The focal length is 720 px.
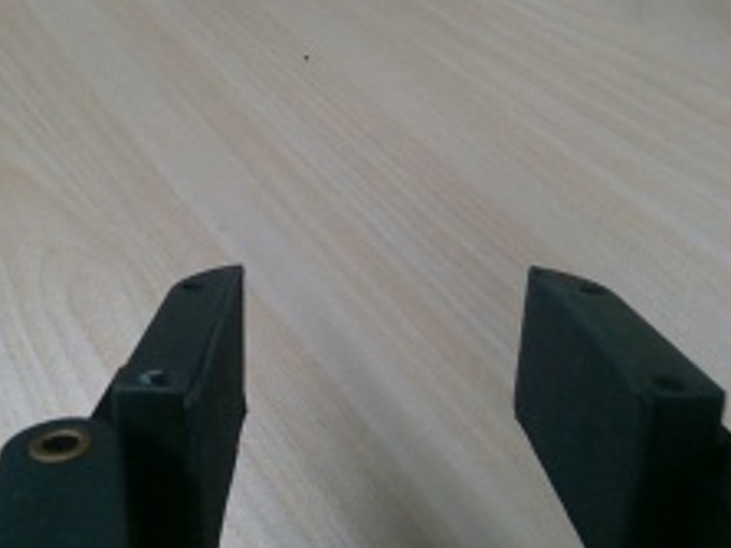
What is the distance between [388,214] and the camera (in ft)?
0.581

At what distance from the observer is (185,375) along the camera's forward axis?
72mm

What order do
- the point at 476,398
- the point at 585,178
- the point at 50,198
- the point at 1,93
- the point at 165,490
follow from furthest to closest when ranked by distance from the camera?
the point at 1,93, the point at 50,198, the point at 585,178, the point at 476,398, the point at 165,490

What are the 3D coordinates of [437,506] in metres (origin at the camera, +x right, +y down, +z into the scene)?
(0.014, 0.045, 0.141)

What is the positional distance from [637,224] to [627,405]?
10.3 centimetres

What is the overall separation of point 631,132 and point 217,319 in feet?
0.434

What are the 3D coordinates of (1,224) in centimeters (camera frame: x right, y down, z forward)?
(-10.2, -1.4, 19.2)

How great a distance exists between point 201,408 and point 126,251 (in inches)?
4.78

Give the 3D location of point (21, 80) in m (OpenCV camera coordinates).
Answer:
(-0.112, -0.063, 0.222)

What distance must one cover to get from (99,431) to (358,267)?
10.7 cm

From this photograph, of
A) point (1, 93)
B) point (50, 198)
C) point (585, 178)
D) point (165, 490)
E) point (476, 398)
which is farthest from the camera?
point (1, 93)

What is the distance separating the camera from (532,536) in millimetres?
136

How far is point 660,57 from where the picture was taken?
0.626ft

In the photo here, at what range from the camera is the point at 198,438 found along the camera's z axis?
0.070 meters

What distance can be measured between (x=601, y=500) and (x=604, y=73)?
5.52 inches

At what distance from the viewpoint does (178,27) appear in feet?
0.735

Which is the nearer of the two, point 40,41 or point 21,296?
point 21,296

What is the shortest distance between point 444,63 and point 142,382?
0.154m

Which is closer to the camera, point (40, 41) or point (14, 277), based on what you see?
point (14, 277)

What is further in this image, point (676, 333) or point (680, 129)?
point (680, 129)

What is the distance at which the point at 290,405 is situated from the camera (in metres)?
0.155

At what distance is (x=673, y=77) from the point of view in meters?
0.187

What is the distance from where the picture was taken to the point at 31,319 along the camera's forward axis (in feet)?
0.574
